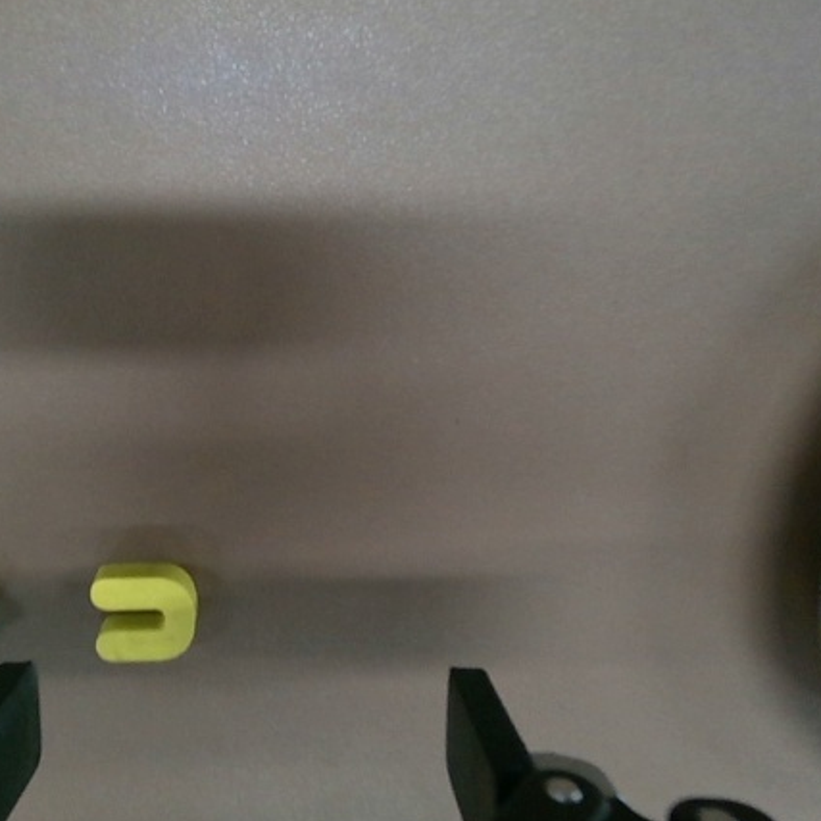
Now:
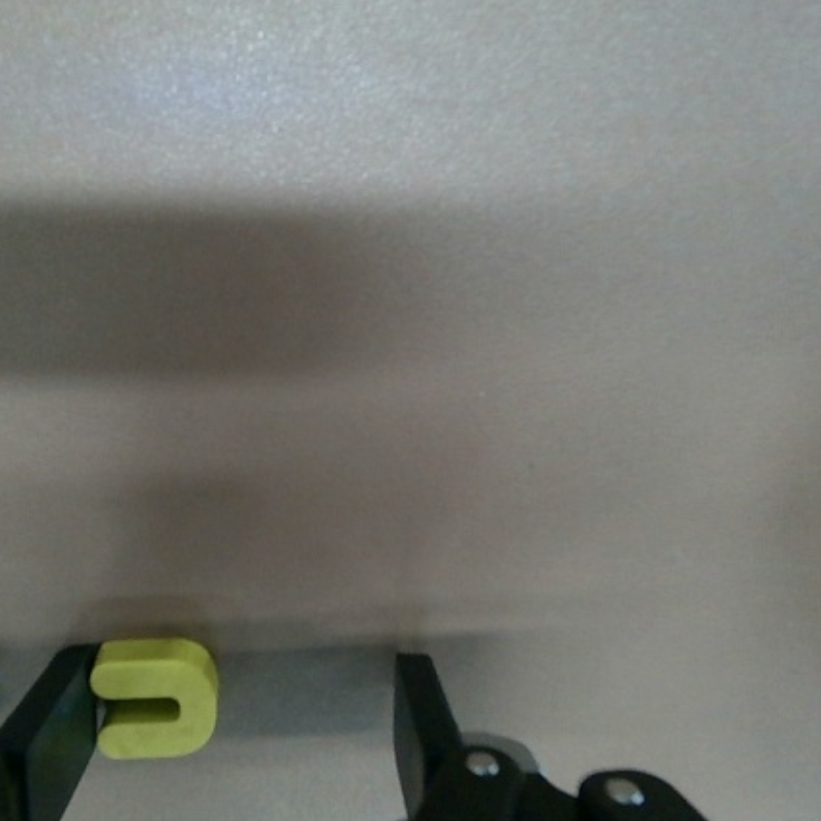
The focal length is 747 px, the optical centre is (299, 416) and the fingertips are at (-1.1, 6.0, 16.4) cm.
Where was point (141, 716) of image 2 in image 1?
[132, 625]
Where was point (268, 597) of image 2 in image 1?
[241, 529]
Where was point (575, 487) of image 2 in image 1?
[495, 441]
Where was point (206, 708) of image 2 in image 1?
[187, 619]
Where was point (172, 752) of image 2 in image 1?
[157, 657]
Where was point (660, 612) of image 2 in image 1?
[570, 550]
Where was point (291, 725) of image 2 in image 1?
[260, 637]
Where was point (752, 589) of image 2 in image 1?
[647, 530]
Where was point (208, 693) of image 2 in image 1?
[189, 606]
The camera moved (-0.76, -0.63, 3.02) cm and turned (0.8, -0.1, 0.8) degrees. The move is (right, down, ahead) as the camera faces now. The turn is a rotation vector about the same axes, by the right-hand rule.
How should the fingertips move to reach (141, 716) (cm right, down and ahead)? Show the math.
Match in image 1: (132, 625)
Lens distortion: small
With the camera's turn undone = (132, 625) rotated by (-0.8, 0.1, -0.8) degrees = (136, 639)
Parallax in y = 639 - 716 = -77 px
Pixels from centre = 639 - 416 = 223 px
Depth = (focal length * move down - pixels from centre * move ahead) / parallax = (747 * (-0.63) - 223 * 3.02) / (-77) = (-470.61 - 673.46) / (-77) = -1144.07 / (-77) = 14.9 cm
Right of the camera = (x - centre x) * depth / focal length = (141 - 299) * 14.9 / 747 = -3.2 cm
Down from the camera = (y - centre y) * depth / focal length = (716 - 416) * 14.9 / 747 = 6.0 cm
From the fingertips = (right, down, depth) - fingertips = (-3.2, 6.0, 14.9) - (-1.1, 6.0, 16.4) = (-2.1, 0.0, -1.5) cm
If I closed now, would that point be between the fingertips? maybe
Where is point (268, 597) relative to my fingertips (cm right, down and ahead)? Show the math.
Match in image 1: (241, 529)
Lens distortion: small
With the camera's turn undone = (241, 529) rotated by (-0.8, 0.1, -0.8) degrees = (244, 540)
Parallax in y = 540 - 597 = -57 px
Pixels from centre = 540 - 416 = 124 px
Depth = (focal length * move down - pixels from centre * move ahead) / parallax = (747 * (-0.63) - 124 * 3.02) / (-57) = (-470.61 - 374.48) / (-57) = -845.09 / (-57) = 14.8 cm
Right of the camera = (x - centre x) * depth / focal length = (268 - 299) * 14.8 / 747 = -0.6 cm
Down from the camera = (y - centre y) * depth / focal length = (597 - 416) * 14.8 / 747 = 3.6 cm
From the fingertips = (right, down, depth) - fingertips = (-0.6, 3.6, 14.8) - (-1.1, 6.0, 16.4) = (0.5, -2.4, -1.6) cm
If I closed now, would that point be between the fingertips? no
